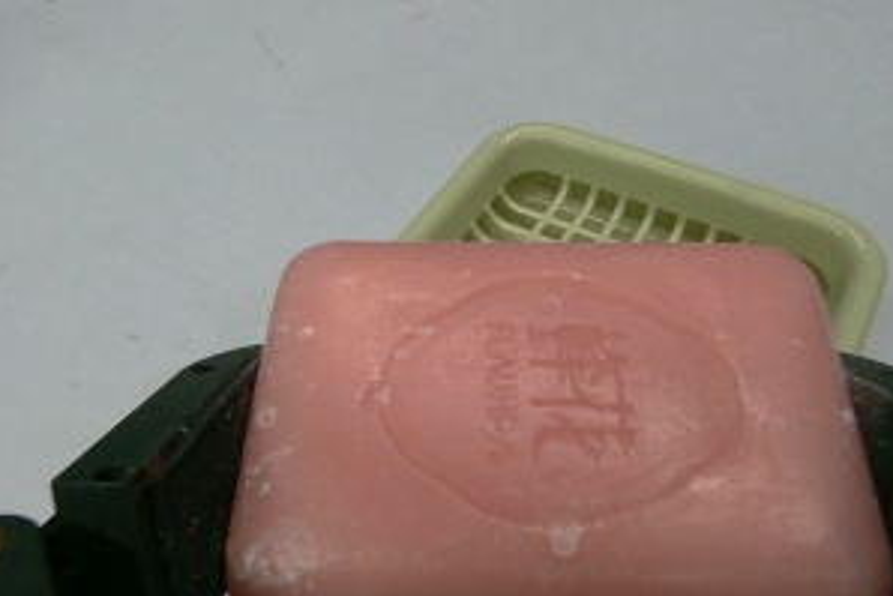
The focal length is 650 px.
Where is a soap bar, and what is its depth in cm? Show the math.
Position in the image: (555, 462)
Edges: (248, 438), (859, 444)
Span in pixels = √((859 − 248)² + (444 − 438)²) = 611 px
Physical span ≈ 7.3 cm
Depth = focal length × physical span ÷ span in pixels = 650 × 7.3 ÷ 611 = 7.8 cm
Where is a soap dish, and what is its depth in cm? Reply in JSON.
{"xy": [549, 187], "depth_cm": 21.6}
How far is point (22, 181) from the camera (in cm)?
26.6
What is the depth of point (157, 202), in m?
0.251
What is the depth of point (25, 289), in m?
0.231
